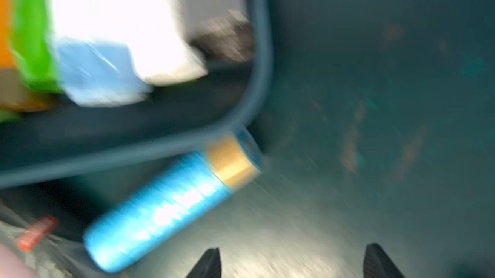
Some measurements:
Length of the blue roll at (205, 176) in m? Roughly is fine. Number only.
0.16

Judging by the image, how wide do you think the blue roll at (205, 176) is in m? Roughly is fine. Number only.
0.04

Checking: how far is the pink roll at (14, 275) from my camera right now in m? Roughly is fine. Number only.
0.22

how far away is the blue roll at (205, 176) from the pink roll at (14, 275)
Measure in m. Roughly is fine. Number only.
0.20

